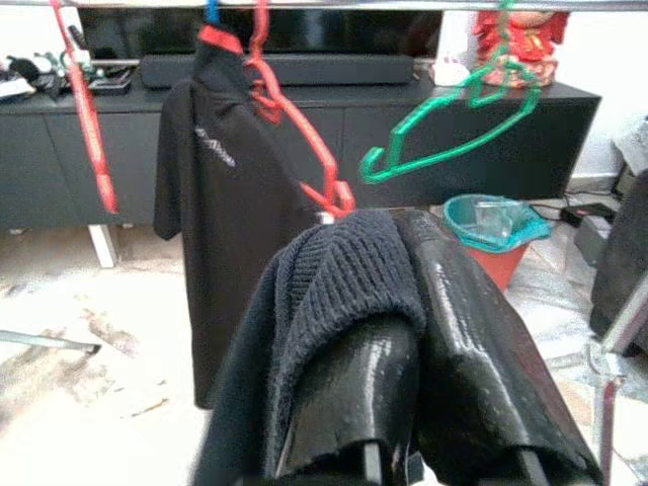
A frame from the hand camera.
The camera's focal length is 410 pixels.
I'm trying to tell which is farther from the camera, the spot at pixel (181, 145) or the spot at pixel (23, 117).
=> The spot at pixel (23, 117).
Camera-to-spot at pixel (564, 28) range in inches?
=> 51.4 inches.
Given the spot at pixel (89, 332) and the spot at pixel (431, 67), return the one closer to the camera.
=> The spot at pixel (89, 332).
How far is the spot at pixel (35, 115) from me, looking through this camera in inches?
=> 39.5 inches.
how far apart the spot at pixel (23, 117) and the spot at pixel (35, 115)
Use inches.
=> 1.2 inches.
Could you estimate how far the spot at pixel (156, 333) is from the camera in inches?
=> 44.5 inches.
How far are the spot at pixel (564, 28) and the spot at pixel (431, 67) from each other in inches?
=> 17.1 inches.
